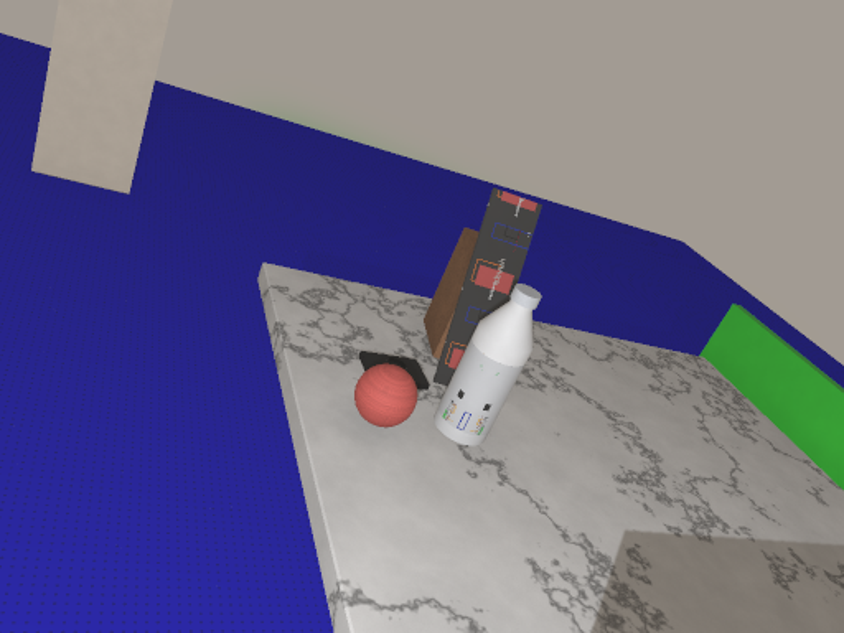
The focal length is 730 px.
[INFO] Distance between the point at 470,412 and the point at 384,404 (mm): 105
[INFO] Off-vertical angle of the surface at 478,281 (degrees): 22
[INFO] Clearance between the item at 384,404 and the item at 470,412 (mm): 43
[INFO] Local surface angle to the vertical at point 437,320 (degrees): 0
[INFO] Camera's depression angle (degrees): 24
